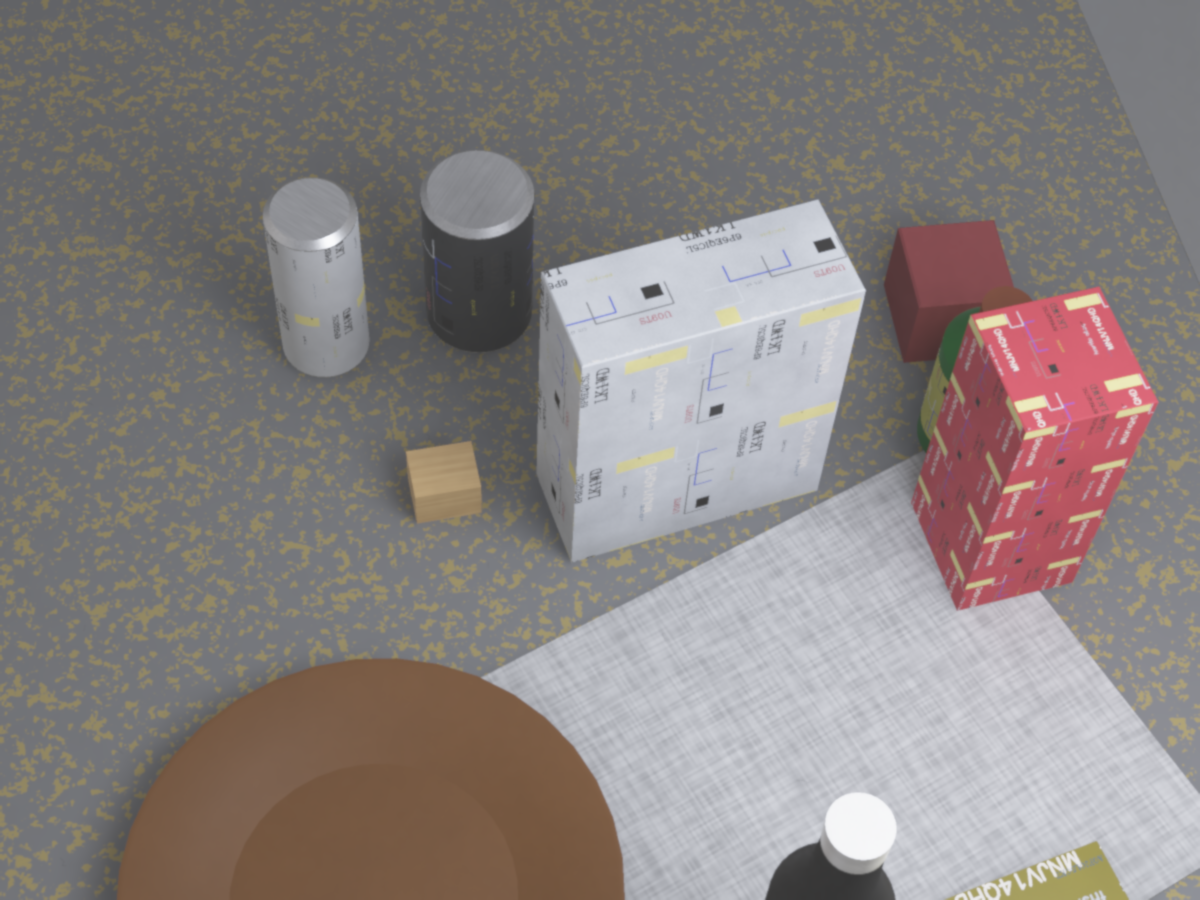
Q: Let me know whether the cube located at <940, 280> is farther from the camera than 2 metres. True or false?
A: false
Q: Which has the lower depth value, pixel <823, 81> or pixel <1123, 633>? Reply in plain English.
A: That's pixel <1123, 633>.
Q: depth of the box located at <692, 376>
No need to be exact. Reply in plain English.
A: Around 1.1 metres.
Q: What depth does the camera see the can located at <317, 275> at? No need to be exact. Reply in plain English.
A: I'd estimate 1.2 metres.
